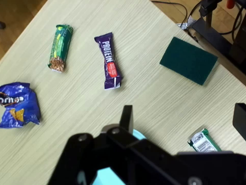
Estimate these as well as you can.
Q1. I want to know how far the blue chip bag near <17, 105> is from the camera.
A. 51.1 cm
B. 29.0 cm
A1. A. 51.1 cm

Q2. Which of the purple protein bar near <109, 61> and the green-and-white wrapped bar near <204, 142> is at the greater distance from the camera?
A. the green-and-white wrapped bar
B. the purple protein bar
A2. B. the purple protein bar

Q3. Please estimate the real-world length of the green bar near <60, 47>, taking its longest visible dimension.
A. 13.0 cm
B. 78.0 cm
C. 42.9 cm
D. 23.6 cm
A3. A. 13.0 cm

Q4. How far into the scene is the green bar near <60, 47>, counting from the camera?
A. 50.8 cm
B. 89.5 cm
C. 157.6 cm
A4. A. 50.8 cm

